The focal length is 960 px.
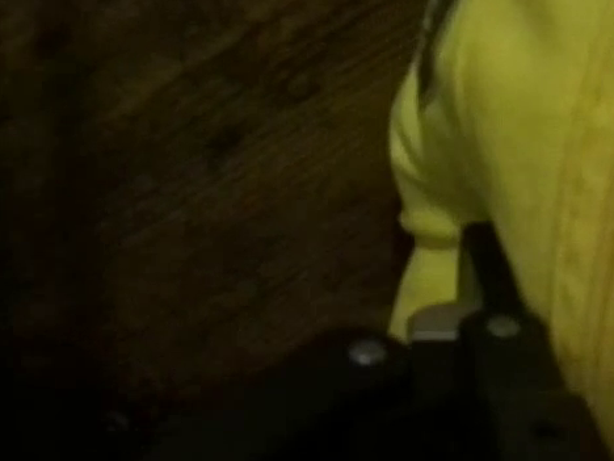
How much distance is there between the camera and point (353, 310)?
0.845 feet

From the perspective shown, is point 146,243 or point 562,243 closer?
point 562,243

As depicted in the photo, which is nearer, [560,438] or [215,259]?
[560,438]

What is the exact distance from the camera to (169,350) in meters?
0.262

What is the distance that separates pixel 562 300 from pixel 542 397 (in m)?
0.027

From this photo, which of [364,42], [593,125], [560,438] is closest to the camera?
[560,438]

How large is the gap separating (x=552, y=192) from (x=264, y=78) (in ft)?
0.378

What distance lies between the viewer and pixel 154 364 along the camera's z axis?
0.868ft

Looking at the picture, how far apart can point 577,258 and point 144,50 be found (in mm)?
132

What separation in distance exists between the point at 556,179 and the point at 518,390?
33 millimetres

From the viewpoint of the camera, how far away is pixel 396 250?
0.249 metres

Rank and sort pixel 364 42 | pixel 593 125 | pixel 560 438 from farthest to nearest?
1. pixel 364 42
2. pixel 593 125
3. pixel 560 438

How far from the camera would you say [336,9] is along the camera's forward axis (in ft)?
0.726

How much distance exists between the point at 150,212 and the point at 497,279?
12.5 cm

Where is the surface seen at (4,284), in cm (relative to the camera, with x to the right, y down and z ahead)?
(-7.7, 1.4, 25.3)

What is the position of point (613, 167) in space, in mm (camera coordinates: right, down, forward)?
(39, -8, 121)

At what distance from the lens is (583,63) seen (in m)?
0.121

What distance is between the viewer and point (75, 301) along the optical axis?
0.256m

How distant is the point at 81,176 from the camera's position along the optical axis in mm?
240

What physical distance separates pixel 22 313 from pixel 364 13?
11.8cm

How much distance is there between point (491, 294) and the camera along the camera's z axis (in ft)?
0.444

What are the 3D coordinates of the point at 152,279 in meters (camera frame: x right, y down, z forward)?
(-0.040, 0.012, 0.253)

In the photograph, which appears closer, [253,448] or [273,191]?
[253,448]
